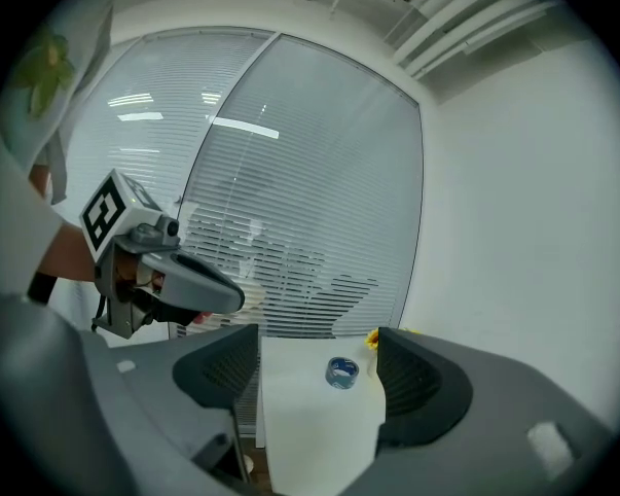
[request] What's the z-distance of the spot at pixel <313, 219> from the camera? A rough figure will do. Reply in plain English.
[reply] From the viewpoint of this photo, the spot at pixel <313, 219> is 60 cm away.
[request] Depth of the spot at pixel <376, 133> minus depth of the spot at pixel <196, 247>? A rough figure will do. Reply in plain English.
[reply] The spot at pixel <376, 133> is more remote from the camera than the spot at pixel <196, 247> by 17 cm.
[request] Which is at a greater distance from the camera, the spot at pixel <284, 131> or the spot at pixel <262, 353>? Reply in plain English.
[reply] In terms of distance to the camera, between the spot at pixel <284, 131> and the spot at pixel <262, 353> the larger belongs to the spot at pixel <284, 131>.
[request] What depth would a depth sensor at the camera report for the spot at pixel <332, 341>? A rough figure will do. Reply in plain English.
[reply] In camera coordinates, the spot at pixel <332, 341> has a depth of 58 cm.
[request] What's the camera depth reading for the spot at pixel <282, 217>? A rough figure will do. Reply in plain English.
[reply] The depth at the spot at pixel <282, 217> is 57 cm.
[request] Can you measure the spot at pixel <284, 131> to the spot at pixel <282, 217>? A rough figure will do. Reply in plain English.
[reply] The spot at pixel <284, 131> and the spot at pixel <282, 217> sit about 37 cm from each other.
